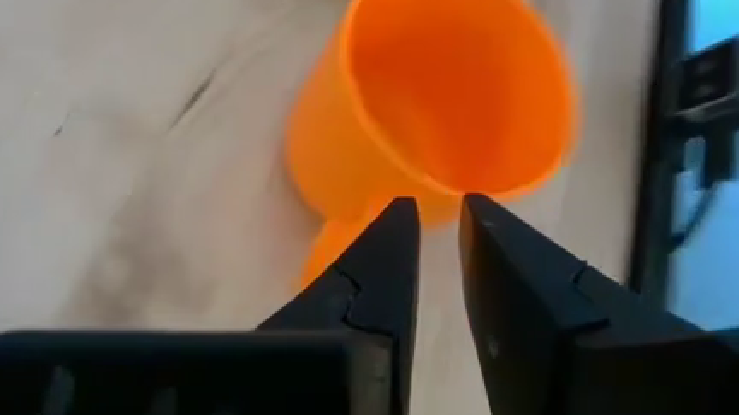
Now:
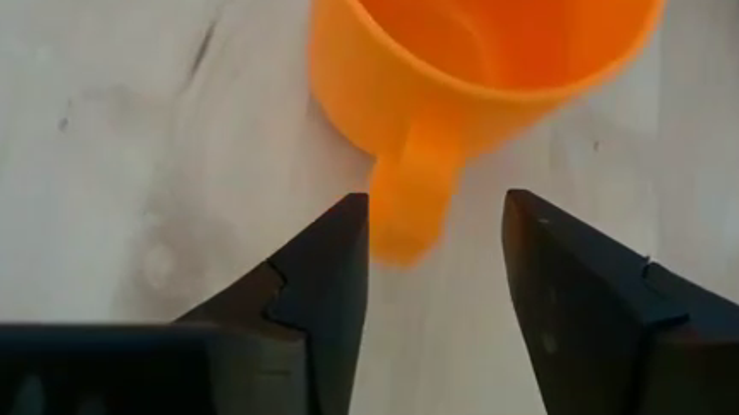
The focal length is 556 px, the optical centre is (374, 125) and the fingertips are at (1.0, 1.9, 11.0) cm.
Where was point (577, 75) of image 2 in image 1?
[496, 189]
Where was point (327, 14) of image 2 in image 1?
[319, 91]
